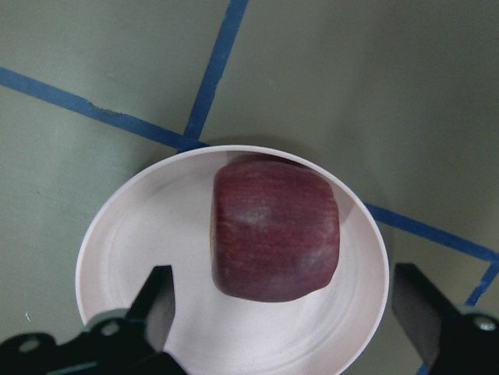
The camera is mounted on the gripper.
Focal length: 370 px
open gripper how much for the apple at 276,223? 6.2 centimeters.
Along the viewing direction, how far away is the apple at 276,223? 16.9 centimeters.
